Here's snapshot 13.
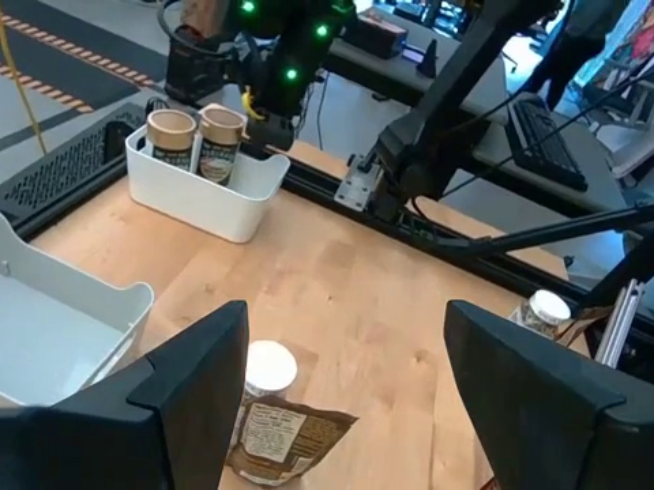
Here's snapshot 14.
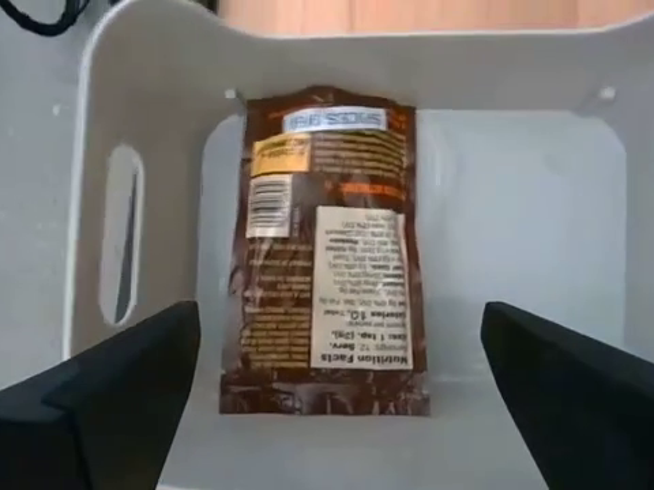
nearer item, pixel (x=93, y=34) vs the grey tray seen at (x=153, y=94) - Pixel (x=93, y=34).
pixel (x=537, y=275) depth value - 7 inches.
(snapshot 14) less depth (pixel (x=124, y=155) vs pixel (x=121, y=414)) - Pixel (x=121, y=414).
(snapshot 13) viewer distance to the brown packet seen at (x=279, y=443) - 13 inches.
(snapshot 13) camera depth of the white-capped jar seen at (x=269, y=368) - 13 inches.
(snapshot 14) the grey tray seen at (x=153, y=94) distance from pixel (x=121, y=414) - 4 inches.
